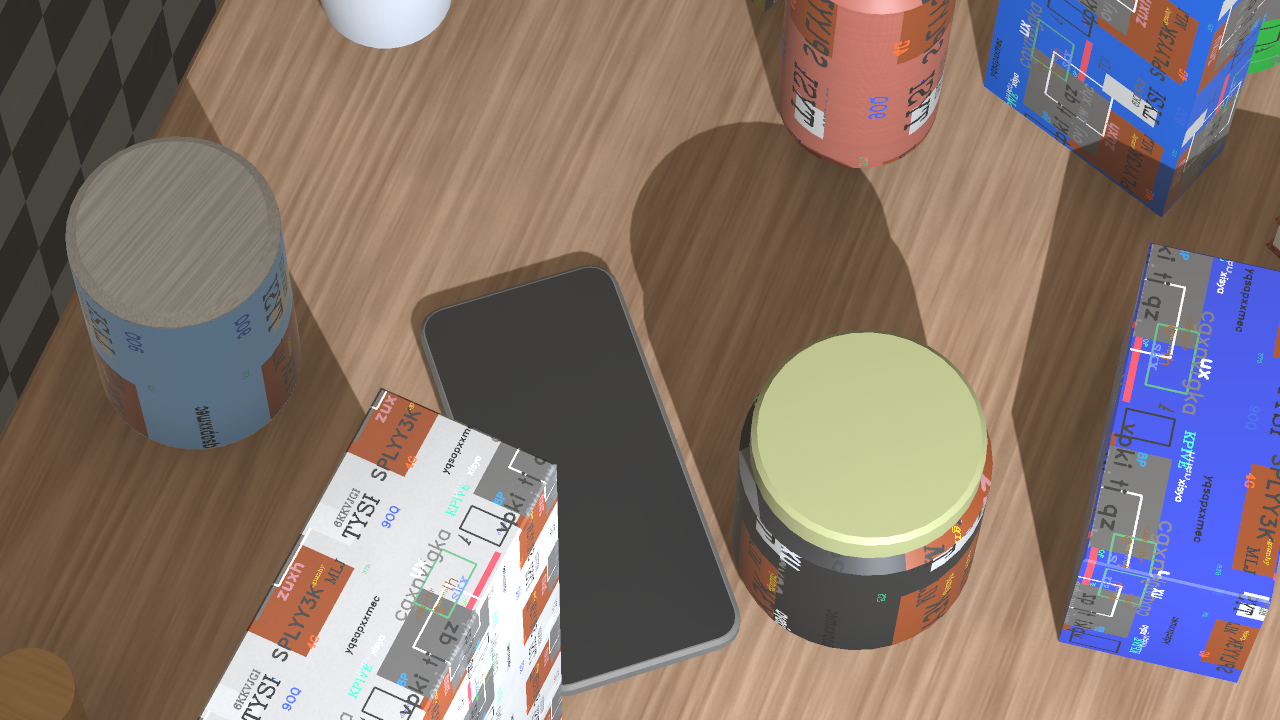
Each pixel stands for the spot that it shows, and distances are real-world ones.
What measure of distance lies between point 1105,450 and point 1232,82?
0.518ft

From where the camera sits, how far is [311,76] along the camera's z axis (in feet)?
4.841

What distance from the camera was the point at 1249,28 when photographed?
136.8 centimetres

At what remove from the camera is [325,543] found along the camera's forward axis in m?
1.089

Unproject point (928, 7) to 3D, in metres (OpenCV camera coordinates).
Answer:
(0.102, -0.124, 1.358)

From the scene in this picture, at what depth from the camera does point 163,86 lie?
93.97 inches

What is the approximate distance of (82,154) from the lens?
2278 mm

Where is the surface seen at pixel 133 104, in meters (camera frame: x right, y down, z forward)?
(-0.307, -0.155, 2.340)

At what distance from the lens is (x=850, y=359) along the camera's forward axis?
51.98 inches

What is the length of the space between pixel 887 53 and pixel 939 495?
174mm

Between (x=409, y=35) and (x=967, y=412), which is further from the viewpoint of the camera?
(x=409, y=35)

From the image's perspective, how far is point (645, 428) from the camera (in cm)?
140.5

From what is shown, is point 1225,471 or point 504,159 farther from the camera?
point 504,159

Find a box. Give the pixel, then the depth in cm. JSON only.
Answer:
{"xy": [1186, 472], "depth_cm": 132.4}

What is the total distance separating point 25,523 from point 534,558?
32.9cm

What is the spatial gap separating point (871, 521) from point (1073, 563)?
0.418ft

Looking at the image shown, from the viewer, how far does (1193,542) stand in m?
1.313

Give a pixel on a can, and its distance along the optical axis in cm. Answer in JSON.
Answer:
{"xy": [185, 291], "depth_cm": 131.3}
